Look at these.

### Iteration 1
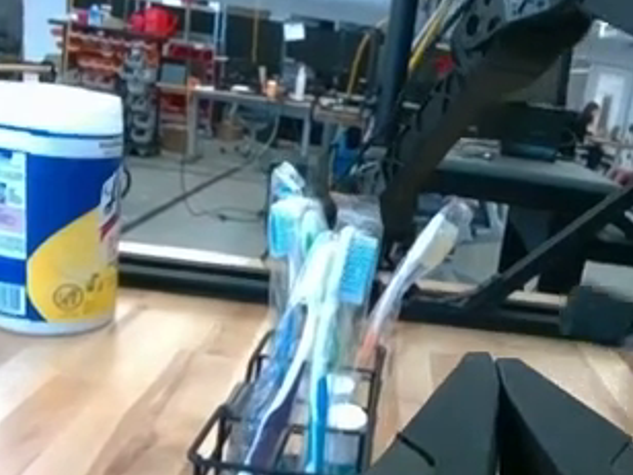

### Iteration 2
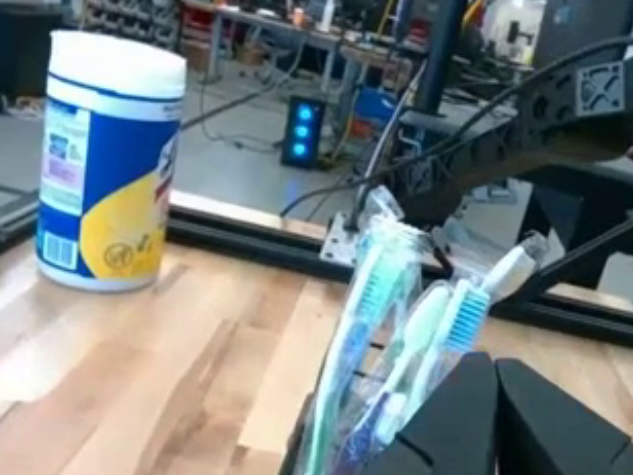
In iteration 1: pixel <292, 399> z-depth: 12in
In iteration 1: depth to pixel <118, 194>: 27in
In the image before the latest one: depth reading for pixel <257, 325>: 29in
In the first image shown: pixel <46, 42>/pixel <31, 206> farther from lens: Pixel <46, 42>
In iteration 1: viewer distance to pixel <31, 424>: 20in
